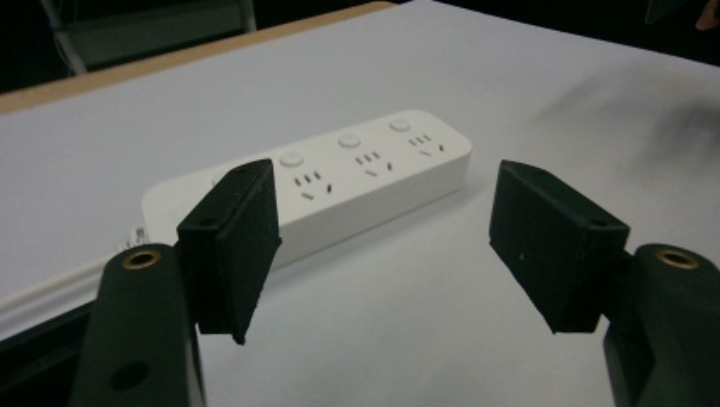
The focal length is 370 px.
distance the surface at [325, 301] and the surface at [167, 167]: About 171 mm
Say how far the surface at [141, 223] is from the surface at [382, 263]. About 154 mm
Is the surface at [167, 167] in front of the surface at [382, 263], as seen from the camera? Nope
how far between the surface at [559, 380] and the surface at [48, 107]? About 456 mm
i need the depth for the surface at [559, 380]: About 164 mm
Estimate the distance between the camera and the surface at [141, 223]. About 232 mm
